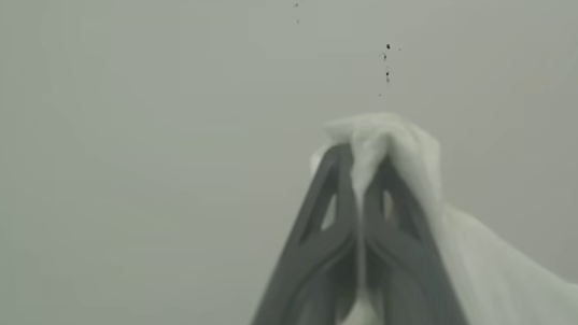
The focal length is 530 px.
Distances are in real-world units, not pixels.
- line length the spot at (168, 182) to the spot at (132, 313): 11.2 centimeters
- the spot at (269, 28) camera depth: 47.7 centimeters
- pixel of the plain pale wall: (19, 19)
